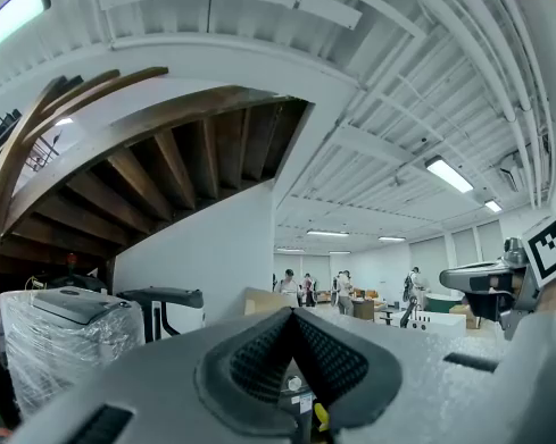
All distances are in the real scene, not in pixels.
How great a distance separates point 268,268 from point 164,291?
3.726 ft

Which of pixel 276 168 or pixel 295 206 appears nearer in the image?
pixel 276 168

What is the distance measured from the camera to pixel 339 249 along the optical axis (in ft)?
18.302

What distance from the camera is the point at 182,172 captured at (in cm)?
122.1

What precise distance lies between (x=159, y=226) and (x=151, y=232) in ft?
0.341

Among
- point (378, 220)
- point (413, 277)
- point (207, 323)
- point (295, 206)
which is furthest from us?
point (413, 277)

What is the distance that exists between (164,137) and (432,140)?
237.7 cm

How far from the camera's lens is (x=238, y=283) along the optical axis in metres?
1.818

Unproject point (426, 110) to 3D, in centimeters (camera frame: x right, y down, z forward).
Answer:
(131.2, -101.3, 105.5)

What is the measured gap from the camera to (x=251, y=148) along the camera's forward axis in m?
1.495

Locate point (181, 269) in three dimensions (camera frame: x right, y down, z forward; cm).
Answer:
(-102.6, 50.1, 165.4)

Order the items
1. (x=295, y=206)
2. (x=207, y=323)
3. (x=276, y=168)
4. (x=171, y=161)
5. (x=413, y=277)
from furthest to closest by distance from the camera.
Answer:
1. (x=413, y=277)
2. (x=295, y=206)
3. (x=276, y=168)
4. (x=207, y=323)
5. (x=171, y=161)

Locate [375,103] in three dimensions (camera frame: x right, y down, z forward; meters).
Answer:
(0.803, -1.000, 1.140)

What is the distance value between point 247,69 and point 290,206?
2.558m

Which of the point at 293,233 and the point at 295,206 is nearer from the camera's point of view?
the point at 295,206

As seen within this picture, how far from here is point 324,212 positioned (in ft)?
11.476

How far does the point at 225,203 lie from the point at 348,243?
14.475 feet

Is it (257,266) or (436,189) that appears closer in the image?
(257,266)

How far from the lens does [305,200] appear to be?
2999mm

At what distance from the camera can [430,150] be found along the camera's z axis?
1252mm

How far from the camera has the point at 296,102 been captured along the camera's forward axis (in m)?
1.156

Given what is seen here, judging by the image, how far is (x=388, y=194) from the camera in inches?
102.58

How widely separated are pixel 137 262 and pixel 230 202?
124.2cm
